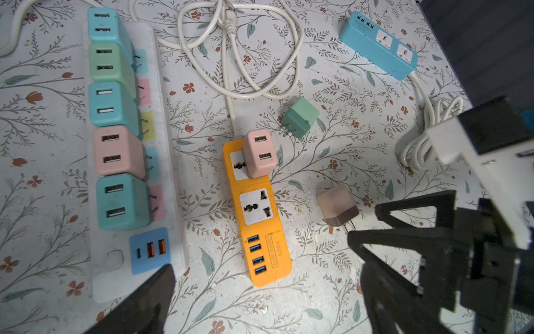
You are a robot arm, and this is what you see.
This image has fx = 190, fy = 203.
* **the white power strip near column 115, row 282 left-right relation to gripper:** left
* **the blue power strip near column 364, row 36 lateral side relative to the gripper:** right
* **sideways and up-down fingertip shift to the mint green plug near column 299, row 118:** right by 48mm, up by 23mm
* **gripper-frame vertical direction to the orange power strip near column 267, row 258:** down
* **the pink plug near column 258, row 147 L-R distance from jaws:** left by 8mm
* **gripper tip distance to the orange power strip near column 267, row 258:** 121mm
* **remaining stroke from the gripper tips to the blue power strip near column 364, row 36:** 364mm
